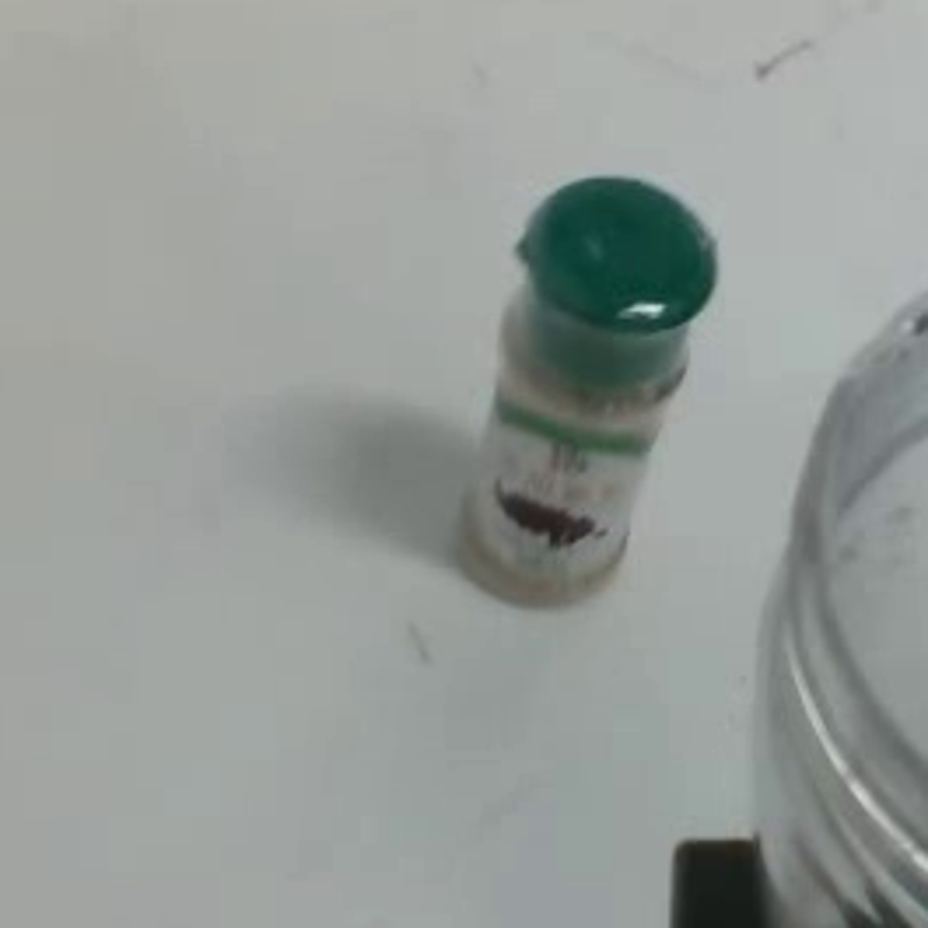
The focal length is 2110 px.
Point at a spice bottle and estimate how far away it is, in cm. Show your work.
Position in the image: (621, 267)
Opposite edges: (501, 365), (664, 419)
Span in pixels = sqrt((664 - 501)**2 + (419 - 365)**2) = 172 px
True span ~ 3.3 cm
Distance = focal length * true span / span in pixels = 2110 * 3.3 / 172 = 40.5 cm
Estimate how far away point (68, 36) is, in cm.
52.0
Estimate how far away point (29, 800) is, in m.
0.42
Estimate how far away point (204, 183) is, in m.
0.51
